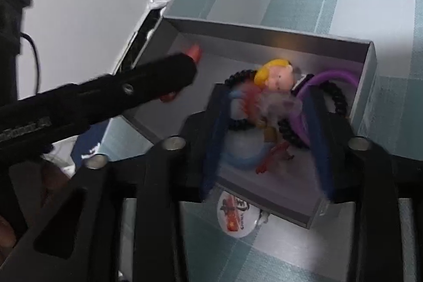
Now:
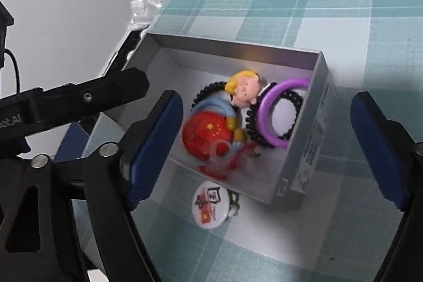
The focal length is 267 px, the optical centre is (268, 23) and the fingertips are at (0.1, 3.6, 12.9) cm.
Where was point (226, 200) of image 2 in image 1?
[256, 208]
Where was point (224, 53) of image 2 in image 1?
[252, 40]
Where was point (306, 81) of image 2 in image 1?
[350, 74]
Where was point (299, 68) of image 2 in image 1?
[343, 59]
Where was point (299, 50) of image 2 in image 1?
[345, 40]
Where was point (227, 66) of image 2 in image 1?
[255, 54]
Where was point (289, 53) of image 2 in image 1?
[331, 43]
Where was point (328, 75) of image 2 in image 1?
[376, 66]
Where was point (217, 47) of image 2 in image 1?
[244, 33]
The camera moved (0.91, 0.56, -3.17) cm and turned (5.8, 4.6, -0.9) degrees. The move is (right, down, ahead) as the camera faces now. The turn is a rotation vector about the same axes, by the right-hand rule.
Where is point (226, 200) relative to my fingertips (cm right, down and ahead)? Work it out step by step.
Same point in image 1: (256, 208)
Lens distortion: significant, but it mostly cancels in the depth
Corrected for the turn = (256, 208) rotated by (-5.8, -4.6, 0.9) degrees = (229, 252)
Disparity in y = 252 - 200 = 52 px
Pixels from centre = 252 - 23 = 229 px
Depth = (focal length · move down - pixels from centre · move ahead) / disparity = (267 · 0.56 - 229 · (-3.17)) / 52 = (149.52 - (-725.93)) / 52 = 875.45 / 52 = 16.8 cm
Right of the camera ≈ -3.2 cm
Down from the camera ≈ 13.5 cm
From the fingertips = (right, down, depth) - fingertips = (-3.2, 13.5, 16.8) - (0.1, 3.6, 12.9) = (-3.3, 9.9, 3.9) cm
Would the fingertips close on that exact spot? no
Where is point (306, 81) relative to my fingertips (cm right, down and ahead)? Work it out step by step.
Same point in image 1: (350, 74)
Lens distortion: too large to triangulate
Depth ≈ 19.3 cm
Right of the camera = (x - centre x) · depth / focal length = (306 - 268) · 19.3 / 267 = 2.7 cm
Down from the camera = (y - centre y) · depth / focal length = (81 - 23) · 19.3 / 267 = 4.2 cm
From the fingertips = (right, down, depth) - fingertips = (2.7, 4.2, 19.3) - (0.1, 3.6, 12.9) = (2.6, 0.6, 6.4) cm
Would the fingertips close on that exact spot? no
